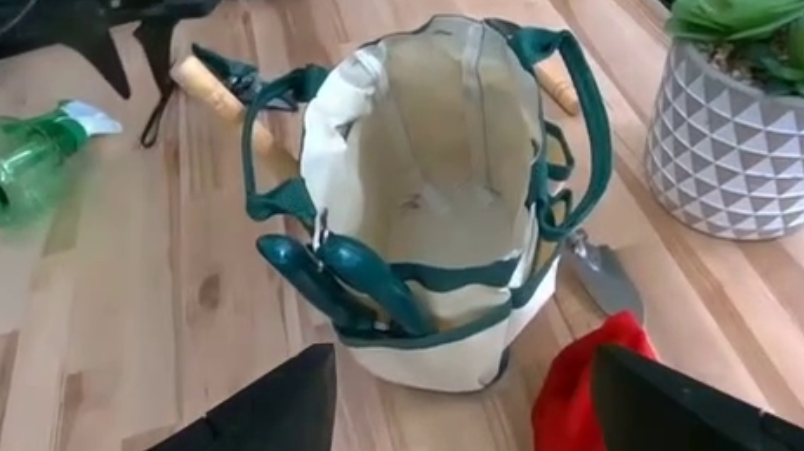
After trading the spots of the metal trowel blade and the wooden tool handle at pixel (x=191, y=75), which way would the wooden tool handle have moved in the picture, right or left?
=> right
Which direction, left or right, would the wooden tool handle need to go to end up on the other side of the metal trowel blade as seen by the camera?
=> right
If the photo were read like a map with north at the top, which of the metal trowel blade or the wooden tool handle would be further south?
=> the metal trowel blade
